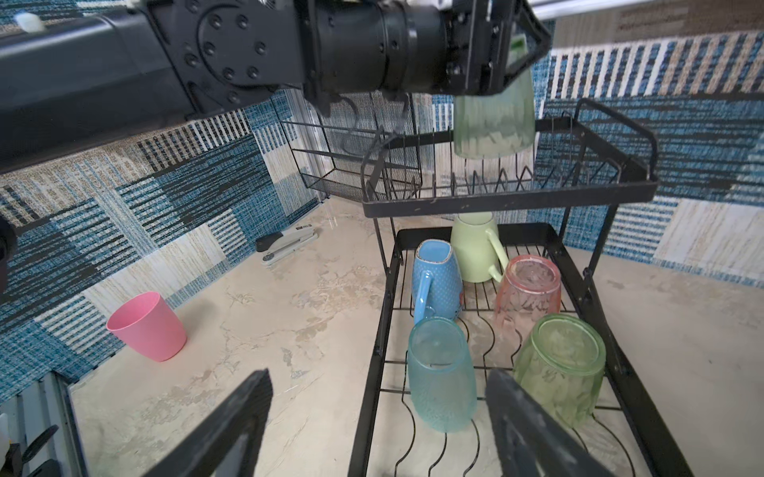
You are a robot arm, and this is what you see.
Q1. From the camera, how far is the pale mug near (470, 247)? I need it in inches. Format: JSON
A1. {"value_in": 17.5}

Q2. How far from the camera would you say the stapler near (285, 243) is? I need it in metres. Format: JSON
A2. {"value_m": 0.679}

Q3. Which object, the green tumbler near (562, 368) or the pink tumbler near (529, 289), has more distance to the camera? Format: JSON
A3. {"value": "pink tumbler"}

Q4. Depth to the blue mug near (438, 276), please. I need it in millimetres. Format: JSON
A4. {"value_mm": 381}

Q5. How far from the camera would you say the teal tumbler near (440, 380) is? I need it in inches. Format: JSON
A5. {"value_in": 10.3}

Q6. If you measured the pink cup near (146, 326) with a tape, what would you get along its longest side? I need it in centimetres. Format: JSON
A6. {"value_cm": 12.2}

